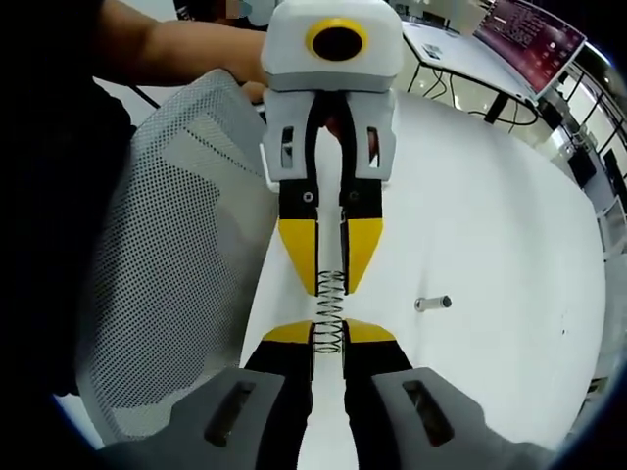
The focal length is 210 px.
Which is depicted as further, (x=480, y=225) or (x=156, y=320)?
(x=480, y=225)

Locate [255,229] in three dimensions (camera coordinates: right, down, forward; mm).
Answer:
(-80, -4, 244)

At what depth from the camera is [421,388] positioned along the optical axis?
45mm

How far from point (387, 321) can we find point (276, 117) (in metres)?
0.208

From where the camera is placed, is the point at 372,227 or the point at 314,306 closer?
the point at 372,227

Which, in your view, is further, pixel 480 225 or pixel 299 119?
pixel 480 225

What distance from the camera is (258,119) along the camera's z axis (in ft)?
0.696

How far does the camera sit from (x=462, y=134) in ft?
1.010

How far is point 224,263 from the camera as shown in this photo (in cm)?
20.8

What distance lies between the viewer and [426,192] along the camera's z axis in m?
0.256

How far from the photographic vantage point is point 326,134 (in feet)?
0.985

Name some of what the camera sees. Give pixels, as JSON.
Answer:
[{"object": "mesh chair", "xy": [166, 245]}]

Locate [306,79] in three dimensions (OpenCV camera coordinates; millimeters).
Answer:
(-8, -82, 89)

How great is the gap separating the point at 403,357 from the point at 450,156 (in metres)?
0.336

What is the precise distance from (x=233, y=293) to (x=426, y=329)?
8.78 inches

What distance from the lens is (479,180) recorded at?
0.871 ft

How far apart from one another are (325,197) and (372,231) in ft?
0.490

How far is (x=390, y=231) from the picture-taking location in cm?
23.6
